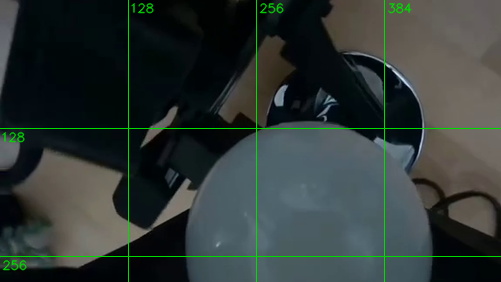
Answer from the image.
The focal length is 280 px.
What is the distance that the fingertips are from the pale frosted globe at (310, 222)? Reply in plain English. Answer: About 4.6 centimetres straight-line.
